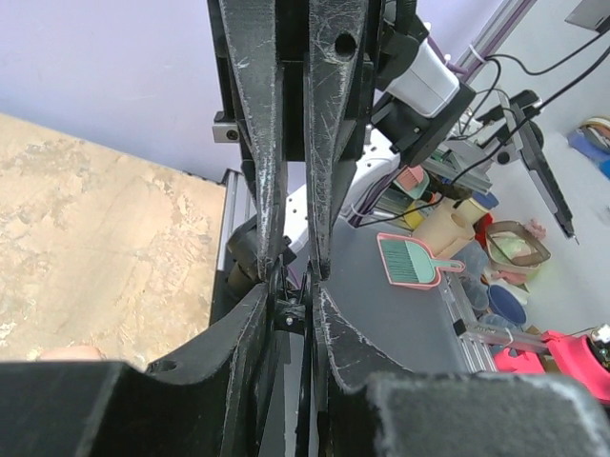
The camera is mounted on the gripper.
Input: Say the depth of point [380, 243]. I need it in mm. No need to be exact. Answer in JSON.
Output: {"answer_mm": 849}
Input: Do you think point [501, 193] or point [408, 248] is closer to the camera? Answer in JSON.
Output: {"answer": "point [408, 248]"}
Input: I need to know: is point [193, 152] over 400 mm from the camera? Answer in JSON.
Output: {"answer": true}
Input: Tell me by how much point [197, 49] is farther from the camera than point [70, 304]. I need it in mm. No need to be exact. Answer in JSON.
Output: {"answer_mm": 144}
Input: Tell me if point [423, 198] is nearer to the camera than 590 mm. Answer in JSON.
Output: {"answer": false}
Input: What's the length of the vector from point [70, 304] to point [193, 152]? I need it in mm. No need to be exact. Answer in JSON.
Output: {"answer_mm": 379}
